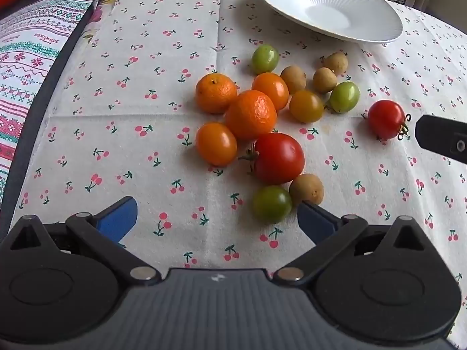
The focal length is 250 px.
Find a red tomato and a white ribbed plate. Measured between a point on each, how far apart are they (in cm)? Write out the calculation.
Red tomato: pixel (280, 162), depth ≈ 17.1 cm
White ribbed plate: pixel (326, 2), depth ≈ 31.5 cm
Gap in the image plane ≈ 26.3 cm
Depth gap = 31.5 − 17.1 = 14.4 cm
Straight-line distance = √(gap in the image plane² + depth gap²) = √(26.3² + 14.4²) = 30.0 cm
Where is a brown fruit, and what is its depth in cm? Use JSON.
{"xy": [308, 188], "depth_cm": 16.4}
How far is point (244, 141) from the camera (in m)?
0.21
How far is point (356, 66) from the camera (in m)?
0.26
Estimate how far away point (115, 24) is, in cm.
33.1
